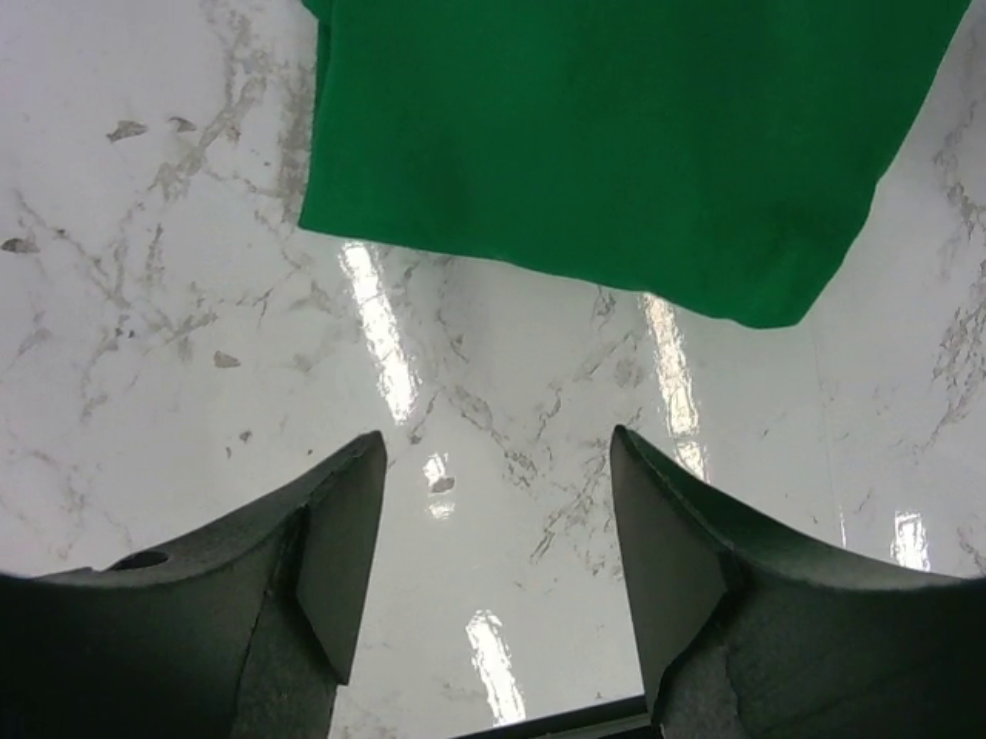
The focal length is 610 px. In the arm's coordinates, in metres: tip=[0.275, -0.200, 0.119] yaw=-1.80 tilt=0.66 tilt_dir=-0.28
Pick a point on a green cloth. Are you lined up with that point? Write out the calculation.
Green cloth: at (680, 150)
Spot straight below the gripper: (489, 362)
Error right in the image ~ 0.065 m
Error up in the image ~ 0.079 m
Image right, in the arm's axes = (cos(yaw), sin(yaw)) = (cos(-1.80), sin(-1.80)) = (-0.227, -0.974)
Image up, in the arm's axes = (-sin(yaw), cos(yaw)) = (0.974, -0.227)
Move = error right * image right + error up * image up = 0.065 * (-0.227, -0.974) + 0.079 * (0.974, -0.227) = (0.062, -0.081) m
New position = tip + move = (0.275, -0.200) + (0.062, -0.081) = (0.337, -0.281) m
Distance to move = sqrt(0.062**2 + (-0.081)**2) = 0.102 m
Lined up (within 0.02 m)? 0.102 >= 0.02, so no
